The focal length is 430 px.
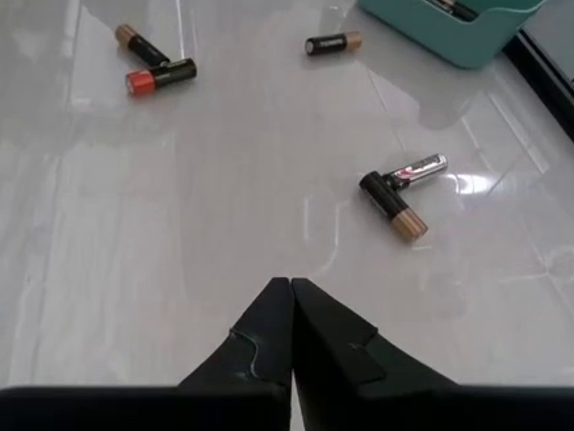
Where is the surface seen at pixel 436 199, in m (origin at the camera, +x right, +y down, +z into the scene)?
(0.097, -0.011, 0.290)

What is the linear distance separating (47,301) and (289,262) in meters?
0.124

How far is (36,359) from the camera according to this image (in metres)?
0.175

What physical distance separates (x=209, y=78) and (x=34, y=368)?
223 millimetres

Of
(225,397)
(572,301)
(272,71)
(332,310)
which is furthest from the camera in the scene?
(272,71)

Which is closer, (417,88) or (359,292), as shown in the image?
(359,292)

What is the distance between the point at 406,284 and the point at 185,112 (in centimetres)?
17.8

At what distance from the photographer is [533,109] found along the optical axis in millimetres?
380

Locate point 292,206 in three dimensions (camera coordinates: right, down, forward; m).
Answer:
(0.003, -0.005, 0.258)

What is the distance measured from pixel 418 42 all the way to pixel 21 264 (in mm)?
367

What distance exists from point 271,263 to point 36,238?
0.123 meters

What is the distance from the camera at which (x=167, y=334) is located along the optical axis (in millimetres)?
196

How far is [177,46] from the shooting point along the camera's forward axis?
1.066ft

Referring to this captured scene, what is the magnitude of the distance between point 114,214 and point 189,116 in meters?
0.092

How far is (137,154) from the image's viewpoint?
0.255 metres

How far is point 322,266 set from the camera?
0.784 ft

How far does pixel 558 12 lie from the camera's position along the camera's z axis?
262.1 cm

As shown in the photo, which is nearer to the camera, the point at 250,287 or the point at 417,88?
the point at 250,287

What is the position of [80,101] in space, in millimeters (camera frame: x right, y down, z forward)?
(-135, -75, 269)

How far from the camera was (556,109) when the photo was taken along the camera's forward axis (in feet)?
1.241

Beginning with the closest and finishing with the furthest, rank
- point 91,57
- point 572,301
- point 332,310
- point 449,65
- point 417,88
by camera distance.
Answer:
point 332,310, point 572,301, point 91,57, point 417,88, point 449,65

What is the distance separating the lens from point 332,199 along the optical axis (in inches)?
10.61

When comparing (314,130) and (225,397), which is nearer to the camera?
(225,397)
